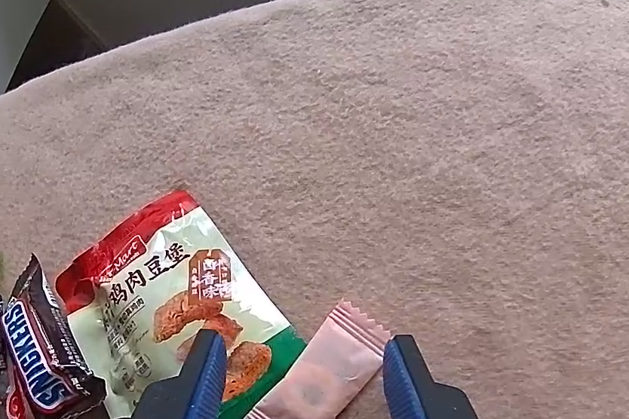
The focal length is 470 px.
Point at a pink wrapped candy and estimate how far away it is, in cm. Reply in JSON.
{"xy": [318, 383], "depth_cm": 12.9}
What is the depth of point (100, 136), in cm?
21.2
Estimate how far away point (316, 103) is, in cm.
17.5
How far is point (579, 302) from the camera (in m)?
0.118
